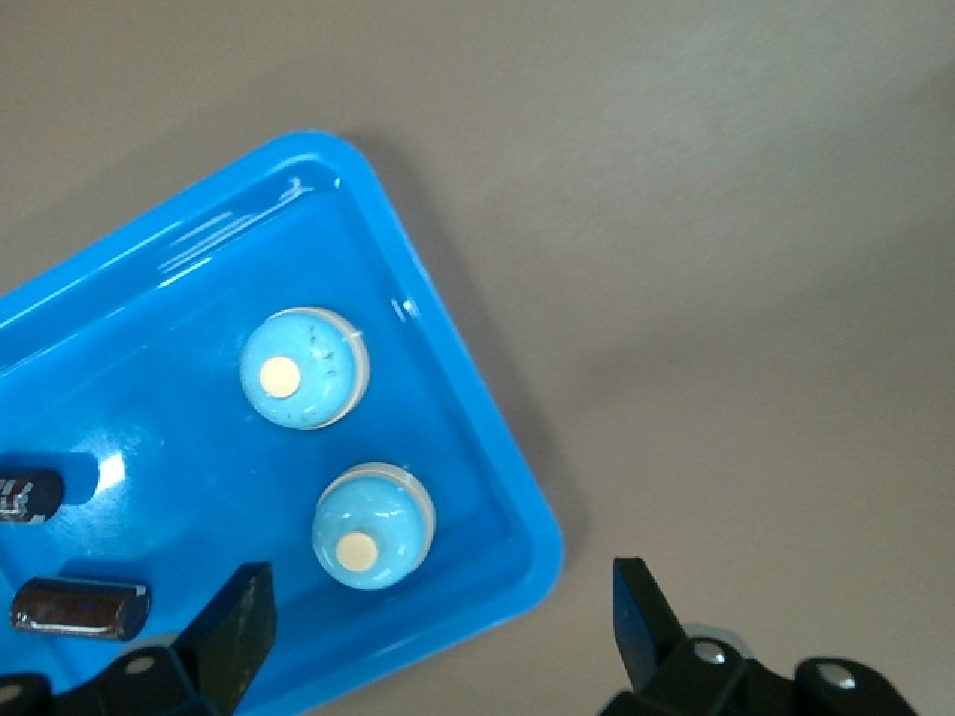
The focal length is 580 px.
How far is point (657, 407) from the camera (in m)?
0.305
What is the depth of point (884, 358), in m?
0.294
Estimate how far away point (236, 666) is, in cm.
12.6
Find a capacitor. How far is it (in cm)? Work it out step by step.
Position in the image: (78, 607)
Opposite edges: (77, 636), (83, 580)
Span in pixels = √((83 - 77)² + (636 - 580)²) = 56 px
Physical span ≈ 2.8 cm
Depth = focal length × physical span / span in pixels = 580 × 2.8 / 56 = 29.0 cm
